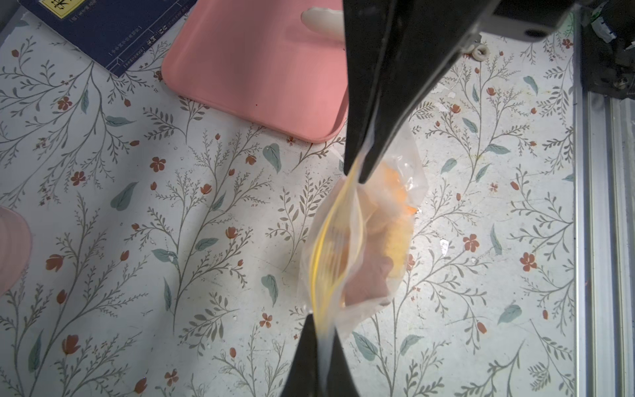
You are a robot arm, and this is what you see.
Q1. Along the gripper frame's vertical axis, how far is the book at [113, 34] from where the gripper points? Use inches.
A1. 5.2 inches up

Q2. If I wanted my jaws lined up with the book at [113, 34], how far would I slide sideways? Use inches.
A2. 9.6 inches to the left

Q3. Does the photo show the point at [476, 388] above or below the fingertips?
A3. below

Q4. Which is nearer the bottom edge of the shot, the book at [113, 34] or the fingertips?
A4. the fingertips

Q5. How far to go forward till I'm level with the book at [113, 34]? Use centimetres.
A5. 25.7 centimetres

